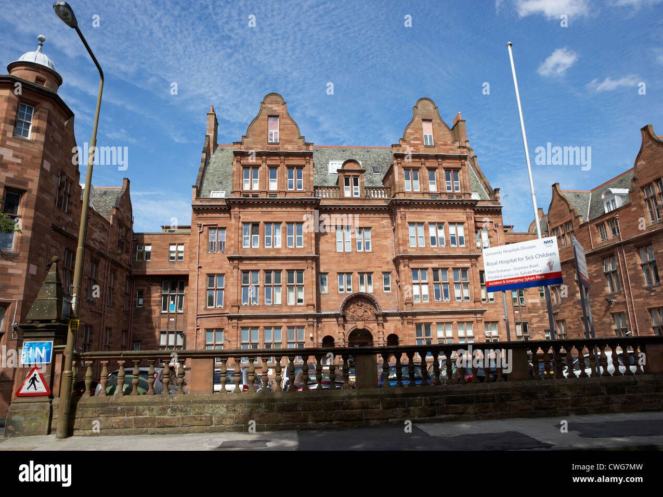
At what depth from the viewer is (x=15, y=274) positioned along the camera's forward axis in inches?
708

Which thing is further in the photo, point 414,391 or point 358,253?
point 358,253

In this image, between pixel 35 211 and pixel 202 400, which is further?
pixel 35 211

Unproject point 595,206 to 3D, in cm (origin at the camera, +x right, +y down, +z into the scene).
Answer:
(2409, -383, 3929)

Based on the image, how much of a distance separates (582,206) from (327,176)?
2472 cm

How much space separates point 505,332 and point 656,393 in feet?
74.4

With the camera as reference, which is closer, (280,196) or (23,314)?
(23,314)

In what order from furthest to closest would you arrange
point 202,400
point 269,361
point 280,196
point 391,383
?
point 280,196 → point 269,361 → point 391,383 → point 202,400

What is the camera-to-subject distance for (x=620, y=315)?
33.4 meters

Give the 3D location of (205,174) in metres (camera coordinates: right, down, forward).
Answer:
(-10.45, -6.16, 35.64)

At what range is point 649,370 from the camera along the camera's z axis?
11.4 m

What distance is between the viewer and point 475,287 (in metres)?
31.8

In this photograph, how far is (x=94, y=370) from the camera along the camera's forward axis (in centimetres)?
2541

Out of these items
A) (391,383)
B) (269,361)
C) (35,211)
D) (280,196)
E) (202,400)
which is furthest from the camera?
(280,196)

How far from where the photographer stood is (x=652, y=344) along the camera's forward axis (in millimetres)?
11540

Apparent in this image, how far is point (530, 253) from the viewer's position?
16.1m

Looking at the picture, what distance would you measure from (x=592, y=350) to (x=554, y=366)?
1691 mm

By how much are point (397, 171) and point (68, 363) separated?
27033mm

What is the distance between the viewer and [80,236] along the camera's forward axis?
33.9 ft

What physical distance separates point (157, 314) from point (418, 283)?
21522mm

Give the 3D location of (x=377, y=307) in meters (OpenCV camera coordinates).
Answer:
(3.32, 4.27, 31.13)

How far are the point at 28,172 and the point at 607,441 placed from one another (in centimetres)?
2273

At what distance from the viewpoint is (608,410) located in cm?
1062
